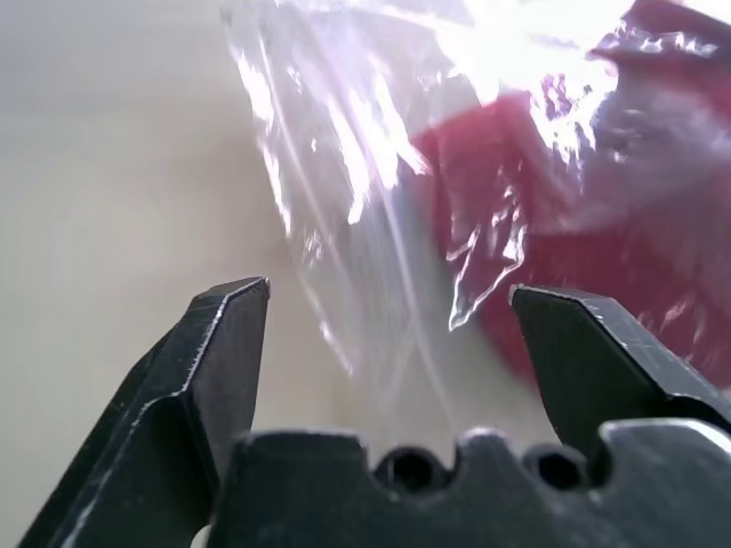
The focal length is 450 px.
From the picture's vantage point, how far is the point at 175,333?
6.8 cm

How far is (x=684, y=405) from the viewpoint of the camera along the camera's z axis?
5.8 centimetres

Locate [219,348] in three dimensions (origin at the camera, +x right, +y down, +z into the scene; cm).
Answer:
(-2.1, 1.2, 6.9)

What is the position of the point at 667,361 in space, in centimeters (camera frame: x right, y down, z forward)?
(4.4, 1.2, 6.3)

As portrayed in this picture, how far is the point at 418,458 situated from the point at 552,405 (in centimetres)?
4.1

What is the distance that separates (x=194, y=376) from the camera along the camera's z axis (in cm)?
6.1

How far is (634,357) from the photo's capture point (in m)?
0.063

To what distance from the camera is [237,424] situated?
0.244 feet

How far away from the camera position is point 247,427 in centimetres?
8.0

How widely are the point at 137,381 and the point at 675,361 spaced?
0.075 m

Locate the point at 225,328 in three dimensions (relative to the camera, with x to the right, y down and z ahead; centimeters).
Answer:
(-2.1, 0.9, 7.2)

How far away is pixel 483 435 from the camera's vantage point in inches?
2.28

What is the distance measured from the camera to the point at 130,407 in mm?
57

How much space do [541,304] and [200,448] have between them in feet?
0.217

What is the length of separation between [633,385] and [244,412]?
0.062 m

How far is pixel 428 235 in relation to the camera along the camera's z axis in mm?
162

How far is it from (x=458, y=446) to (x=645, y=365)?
0.029 metres
